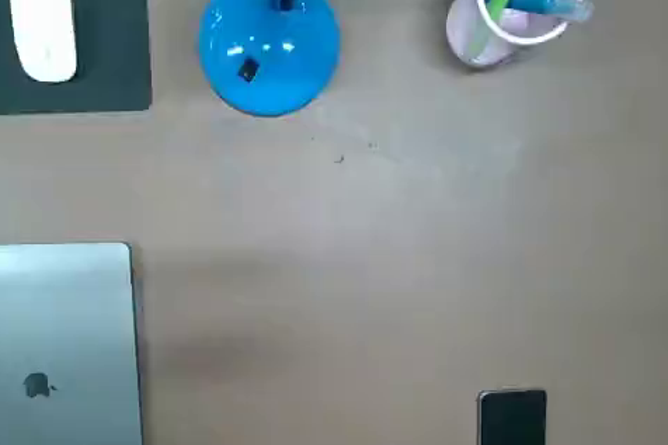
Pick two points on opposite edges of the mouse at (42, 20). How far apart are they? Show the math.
True span: about 6.0 cm
Edges: (12, 22), (74, 18)
Span in pixels = sqrt((74 - 12)^2 + (22 - 18)^2) = 62 px
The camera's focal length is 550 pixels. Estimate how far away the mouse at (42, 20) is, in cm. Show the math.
Distance from the camera = focal length * true span / span in pixels = 550 * 6.0 / 62 = 53.2 cm
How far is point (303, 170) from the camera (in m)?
0.56
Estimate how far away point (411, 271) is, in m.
0.58
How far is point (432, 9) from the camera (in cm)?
53.8
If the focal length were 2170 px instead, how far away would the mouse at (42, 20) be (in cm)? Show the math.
Distance from the camera = focal length * true span / span in pixels = 2170 * 6.0 / 62 = 210.0 cm
